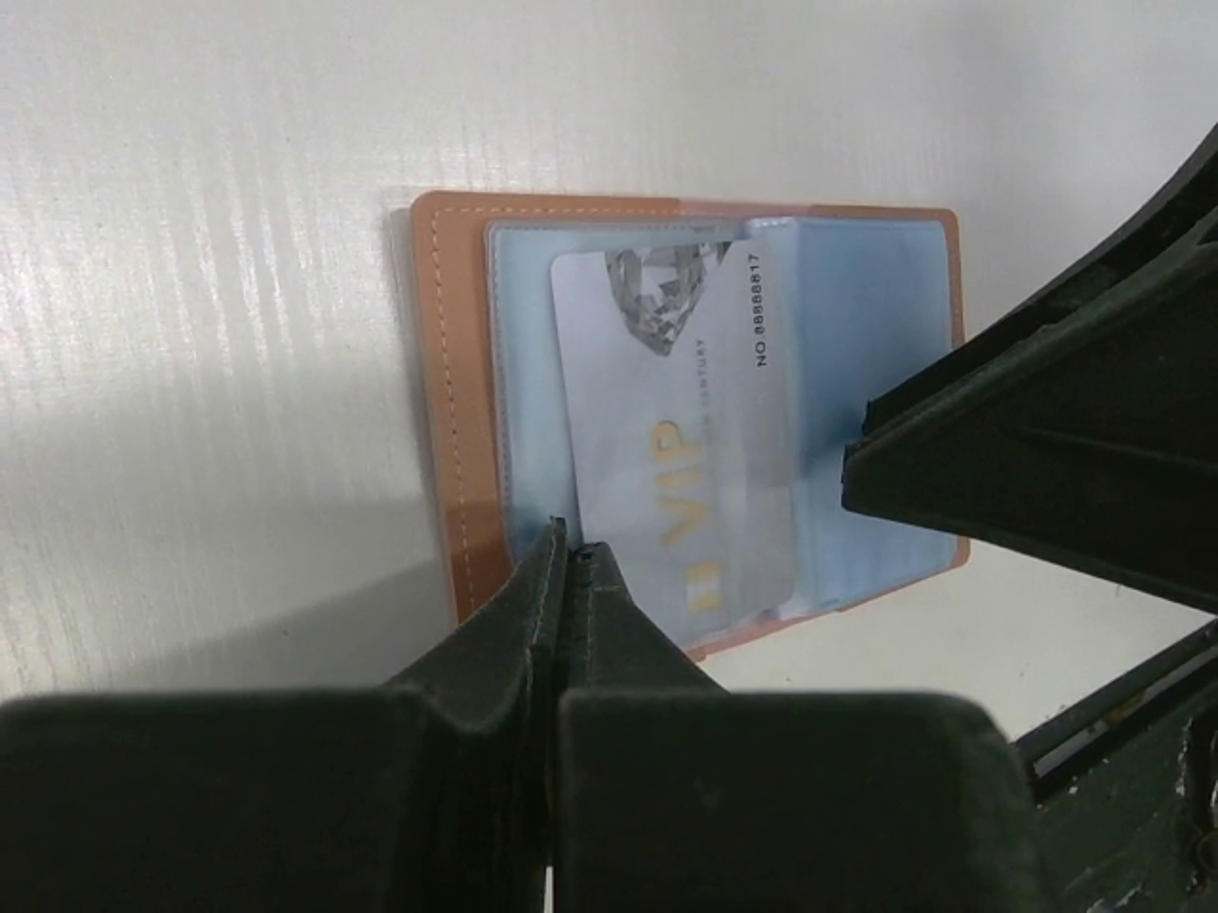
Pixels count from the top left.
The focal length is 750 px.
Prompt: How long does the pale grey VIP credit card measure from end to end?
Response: Around 86 millimeters

